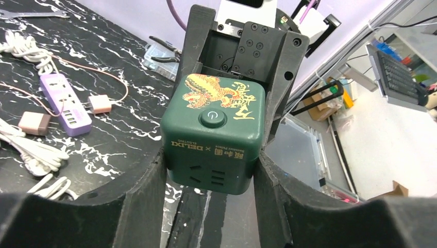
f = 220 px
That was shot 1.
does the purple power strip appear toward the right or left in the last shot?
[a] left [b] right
a

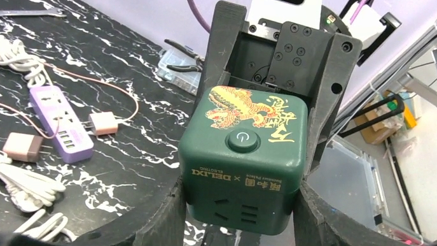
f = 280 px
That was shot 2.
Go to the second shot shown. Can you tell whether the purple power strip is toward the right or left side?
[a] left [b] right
a

